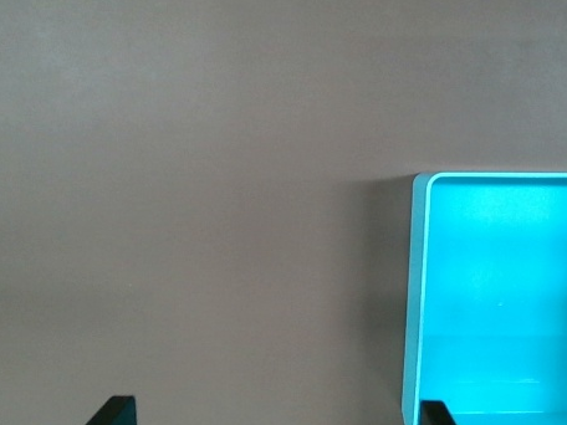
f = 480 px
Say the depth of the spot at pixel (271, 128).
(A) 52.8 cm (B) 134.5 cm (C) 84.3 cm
A
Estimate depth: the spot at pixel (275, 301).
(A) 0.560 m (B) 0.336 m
A
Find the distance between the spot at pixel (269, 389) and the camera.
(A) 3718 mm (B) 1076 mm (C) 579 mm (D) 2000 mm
C
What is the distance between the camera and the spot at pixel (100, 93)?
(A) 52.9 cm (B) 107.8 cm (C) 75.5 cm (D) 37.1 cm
A
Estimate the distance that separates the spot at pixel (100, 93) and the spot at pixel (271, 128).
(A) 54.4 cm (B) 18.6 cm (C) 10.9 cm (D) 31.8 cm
B
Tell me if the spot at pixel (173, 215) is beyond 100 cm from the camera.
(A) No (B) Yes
A
